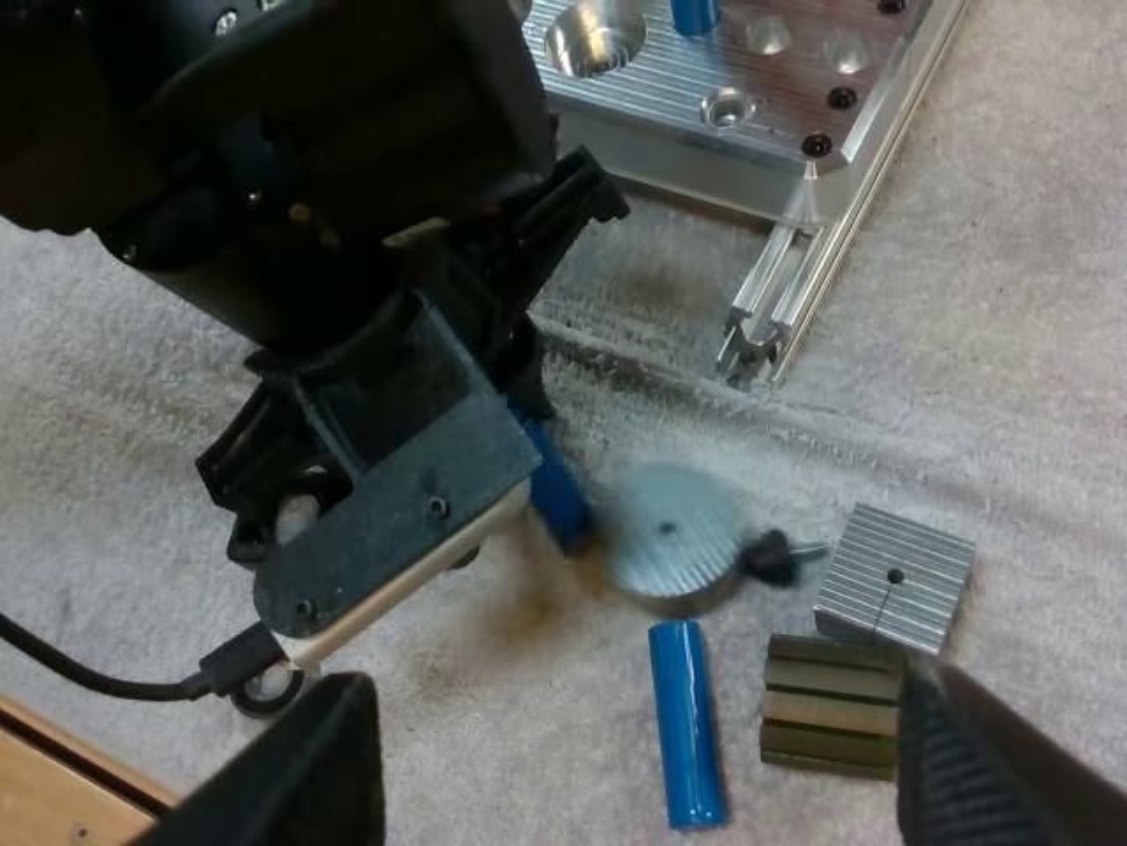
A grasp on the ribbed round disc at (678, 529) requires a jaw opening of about two inches.
